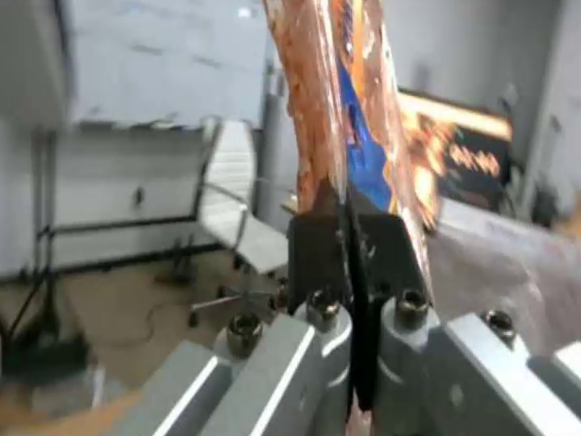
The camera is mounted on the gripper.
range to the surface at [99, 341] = 222 cm
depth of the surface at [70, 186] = 262 cm
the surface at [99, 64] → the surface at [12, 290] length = 118 cm
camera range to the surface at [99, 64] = 241 cm
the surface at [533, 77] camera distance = 489 cm
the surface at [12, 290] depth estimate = 246 cm
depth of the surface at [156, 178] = 304 cm
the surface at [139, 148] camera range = 289 cm
